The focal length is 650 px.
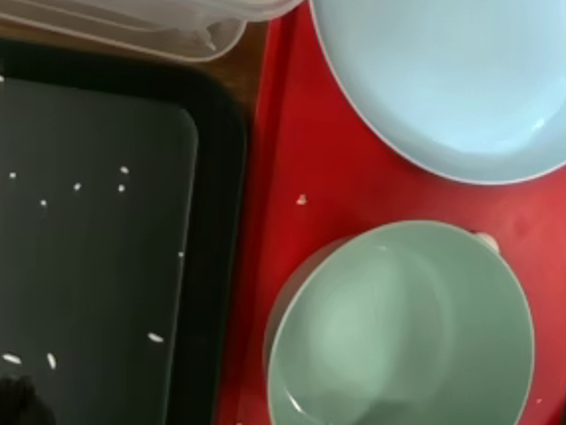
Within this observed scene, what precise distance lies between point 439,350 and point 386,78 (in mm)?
133

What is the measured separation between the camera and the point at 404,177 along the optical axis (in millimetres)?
299

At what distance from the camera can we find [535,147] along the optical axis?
310 mm

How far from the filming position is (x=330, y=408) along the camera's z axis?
29.9cm

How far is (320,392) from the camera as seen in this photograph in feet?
0.971

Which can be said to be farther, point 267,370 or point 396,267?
point 396,267

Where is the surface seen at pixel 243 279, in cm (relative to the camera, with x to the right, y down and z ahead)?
(-1.7, 2.8, 28.0)

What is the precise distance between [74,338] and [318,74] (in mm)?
149

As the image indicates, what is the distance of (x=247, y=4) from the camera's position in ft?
0.542

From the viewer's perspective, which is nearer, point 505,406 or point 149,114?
point 149,114

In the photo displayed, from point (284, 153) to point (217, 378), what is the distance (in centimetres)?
9.8

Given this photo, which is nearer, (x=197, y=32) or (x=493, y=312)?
(x=197, y=32)

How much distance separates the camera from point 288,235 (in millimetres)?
285

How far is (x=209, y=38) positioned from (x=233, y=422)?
6.43 inches

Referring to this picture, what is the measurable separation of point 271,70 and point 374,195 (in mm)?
75

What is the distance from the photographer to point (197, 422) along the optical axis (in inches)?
10.06

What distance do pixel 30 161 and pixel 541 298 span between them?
0.252m

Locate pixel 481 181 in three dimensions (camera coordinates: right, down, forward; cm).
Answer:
(9.1, -1.4, 29.0)

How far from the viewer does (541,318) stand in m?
0.332

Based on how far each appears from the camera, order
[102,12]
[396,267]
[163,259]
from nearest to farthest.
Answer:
[102,12] < [163,259] < [396,267]

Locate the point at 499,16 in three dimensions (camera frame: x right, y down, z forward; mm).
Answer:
(105, -95, 304)

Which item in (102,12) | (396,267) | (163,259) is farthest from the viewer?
(396,267)

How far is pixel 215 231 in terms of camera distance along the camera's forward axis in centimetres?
25.4
